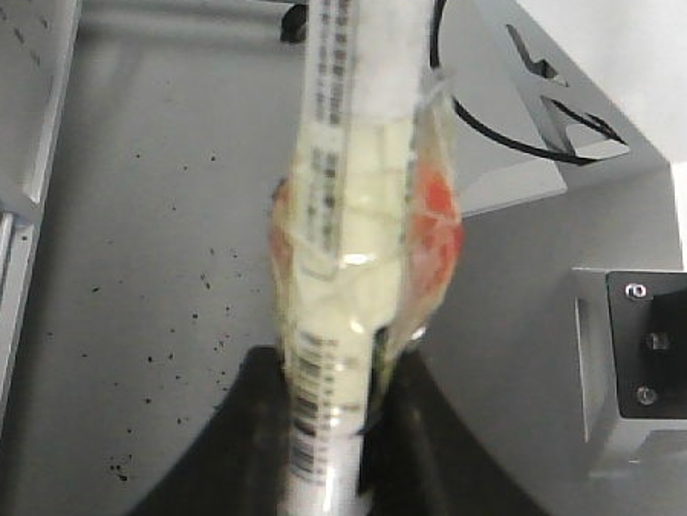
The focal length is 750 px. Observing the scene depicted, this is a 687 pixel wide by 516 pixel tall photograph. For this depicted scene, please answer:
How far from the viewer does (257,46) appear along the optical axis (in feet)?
3.956

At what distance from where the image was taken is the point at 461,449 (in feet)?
0.288

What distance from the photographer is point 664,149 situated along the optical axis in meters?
0.470

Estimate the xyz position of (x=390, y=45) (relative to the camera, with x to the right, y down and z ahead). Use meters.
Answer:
(0.005, -0.023, 0.082)

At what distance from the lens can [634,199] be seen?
1.630ft

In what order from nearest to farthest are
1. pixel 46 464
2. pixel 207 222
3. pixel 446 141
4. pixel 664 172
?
pixel 446 141 → pixel 664 172 → pixel 46 464 → pixel 207 222

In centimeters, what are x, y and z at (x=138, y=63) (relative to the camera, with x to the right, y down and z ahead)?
(-32.7, -31.0, 118.2)

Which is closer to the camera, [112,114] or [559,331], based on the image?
[559,331]

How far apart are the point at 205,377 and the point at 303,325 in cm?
101.7

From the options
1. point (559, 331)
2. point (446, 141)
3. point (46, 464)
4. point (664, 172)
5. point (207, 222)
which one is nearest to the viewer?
point (446, 141)

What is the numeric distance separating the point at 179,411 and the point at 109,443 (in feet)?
0.329

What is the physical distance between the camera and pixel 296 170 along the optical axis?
9.3 centimetres

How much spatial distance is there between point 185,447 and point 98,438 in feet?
0.387

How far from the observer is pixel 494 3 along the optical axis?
509 millimetres

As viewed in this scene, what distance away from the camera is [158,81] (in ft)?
3.865

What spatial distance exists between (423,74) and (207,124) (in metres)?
1.119

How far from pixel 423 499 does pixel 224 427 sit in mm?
25

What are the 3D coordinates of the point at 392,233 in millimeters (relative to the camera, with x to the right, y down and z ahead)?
(6, -3, 92)

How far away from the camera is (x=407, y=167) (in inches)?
3.55

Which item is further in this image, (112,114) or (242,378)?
(112,114)

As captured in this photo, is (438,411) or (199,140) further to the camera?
(199,140)

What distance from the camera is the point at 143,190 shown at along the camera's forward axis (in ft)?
3.719

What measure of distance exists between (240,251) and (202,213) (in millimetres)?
83
